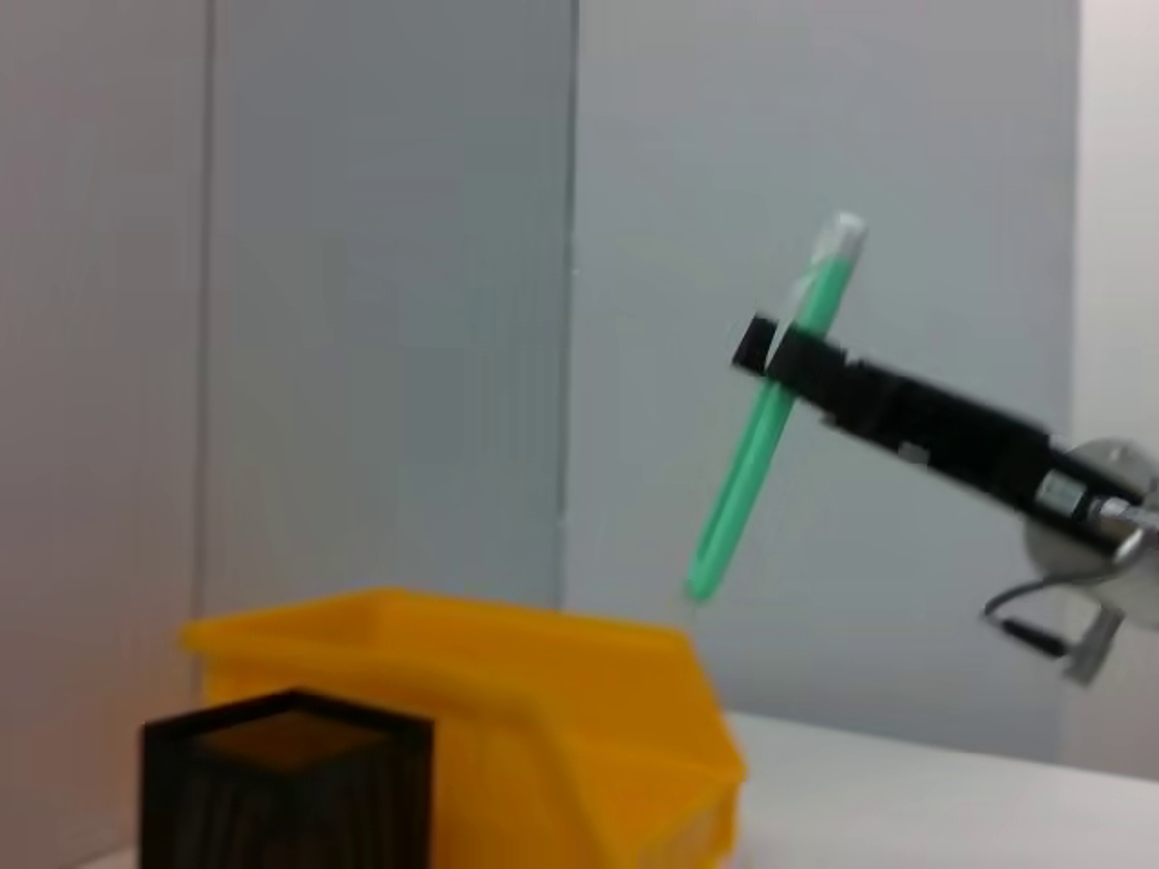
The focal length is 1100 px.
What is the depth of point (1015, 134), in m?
0.871
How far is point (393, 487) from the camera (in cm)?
73.1
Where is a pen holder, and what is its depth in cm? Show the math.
Position in the image: (292, 788)
Edge pixels: (140, 780), (431, 780)
Size in the image = 431 - 140 = 291 px
Real size ≈ 9.6 cm
Distance = focal length · real size / size in the image = 1100 · 9.6 / 291 = 36.3 cm
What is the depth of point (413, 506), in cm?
75.1
